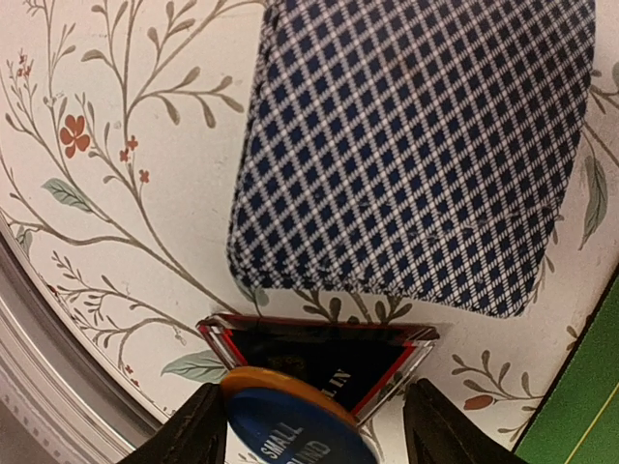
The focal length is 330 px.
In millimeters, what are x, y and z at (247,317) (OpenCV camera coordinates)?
(-19, 26, 96)

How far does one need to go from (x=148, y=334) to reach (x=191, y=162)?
2.53 inches

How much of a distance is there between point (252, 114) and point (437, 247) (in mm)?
42

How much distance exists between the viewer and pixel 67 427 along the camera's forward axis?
0.14 meters

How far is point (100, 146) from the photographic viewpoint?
90 mm

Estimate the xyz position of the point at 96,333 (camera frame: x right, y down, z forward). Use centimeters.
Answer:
(-8.7, 4.2, 11.0)

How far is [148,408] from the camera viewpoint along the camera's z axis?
0.12 m

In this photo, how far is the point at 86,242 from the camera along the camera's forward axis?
0.10 metres

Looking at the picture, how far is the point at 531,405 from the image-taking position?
0.09m

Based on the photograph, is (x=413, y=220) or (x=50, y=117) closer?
(x=413, y=220)

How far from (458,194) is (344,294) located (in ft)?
0.14

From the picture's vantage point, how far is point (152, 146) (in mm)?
87

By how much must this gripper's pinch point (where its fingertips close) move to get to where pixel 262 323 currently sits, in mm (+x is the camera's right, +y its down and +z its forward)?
(-16, -25, 1)

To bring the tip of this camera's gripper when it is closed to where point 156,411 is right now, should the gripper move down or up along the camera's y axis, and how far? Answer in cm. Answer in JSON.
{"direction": "down", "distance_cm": 2.5}

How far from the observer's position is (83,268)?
0.10m

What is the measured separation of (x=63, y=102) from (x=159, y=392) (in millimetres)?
116

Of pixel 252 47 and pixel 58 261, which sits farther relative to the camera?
pixel 58 261

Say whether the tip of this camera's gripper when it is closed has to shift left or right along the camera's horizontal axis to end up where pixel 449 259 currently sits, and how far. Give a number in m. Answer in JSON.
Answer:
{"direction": "right", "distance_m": 0.026}

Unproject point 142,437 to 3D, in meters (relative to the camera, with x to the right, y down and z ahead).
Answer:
(-0.083, 0.102, 0.125)

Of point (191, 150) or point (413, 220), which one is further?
point (191, 150)

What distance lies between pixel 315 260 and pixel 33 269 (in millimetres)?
133

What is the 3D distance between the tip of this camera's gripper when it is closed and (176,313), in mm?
52

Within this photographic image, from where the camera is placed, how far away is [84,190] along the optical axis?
95 mm

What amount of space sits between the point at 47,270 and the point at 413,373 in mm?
145

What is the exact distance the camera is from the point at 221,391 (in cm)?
8.9
